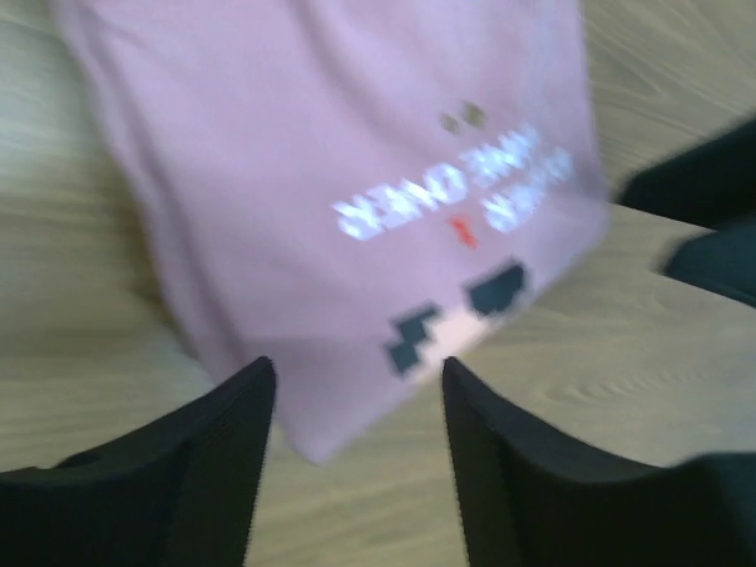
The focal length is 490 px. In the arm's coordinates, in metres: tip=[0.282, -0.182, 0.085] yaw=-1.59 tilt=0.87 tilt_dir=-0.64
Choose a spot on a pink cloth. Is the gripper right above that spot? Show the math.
Pink cloth: pixel (365, 178)
Where the gripper would land: (305, 336)
Offset right in the picture ≈ 0.031 m
Offset up in the picture ≈ 0.056 m
Picture right, in the arm's axes = (cos(yaw), sin(yaw)) = (cos(-1.59), sin(-1.59)) = (-0.019, -1.000)
Picture up, in the arm's axes = (-sin(yaw), cos(yaw)) = (1.000, -0.019)
Move = offset right * picture right + offset up * picture up = 0.031 * (-0.019, -1.000) + 0.056 * (1.000, -0.019) = (0.055, -0.032) m
Goal = tip + move = (0.282, -0.182) + (0.055, -0.032) = (0.337, -0.214) m
Distance to move = sqrt(0.055^2 + (-0.032)^2) = 0.064 m
Lined up (within 0.02 m)? 0.064 >= 0.02, so no
